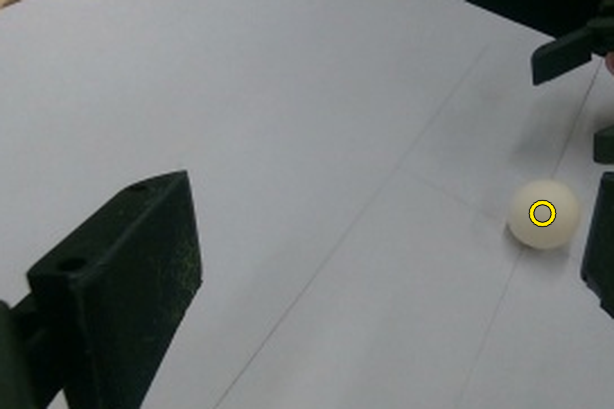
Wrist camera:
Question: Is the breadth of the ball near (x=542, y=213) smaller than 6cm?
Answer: yes

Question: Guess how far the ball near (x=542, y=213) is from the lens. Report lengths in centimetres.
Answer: 27cm

